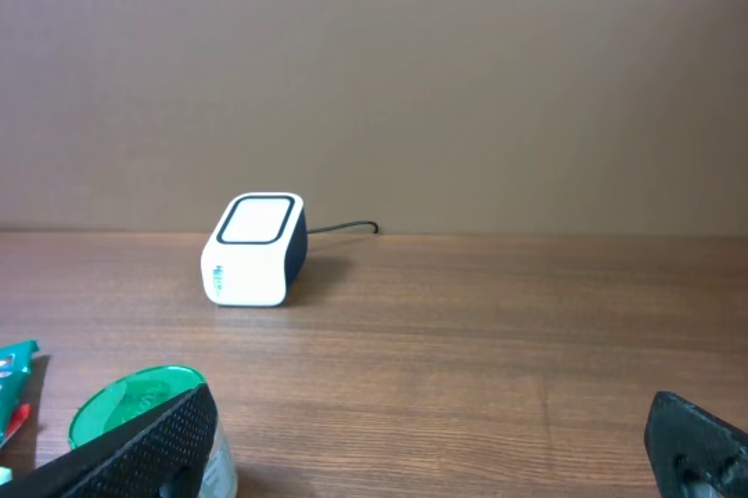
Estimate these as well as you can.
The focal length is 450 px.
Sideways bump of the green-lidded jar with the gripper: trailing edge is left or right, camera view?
Right
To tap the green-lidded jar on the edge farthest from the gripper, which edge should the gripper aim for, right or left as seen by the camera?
Left
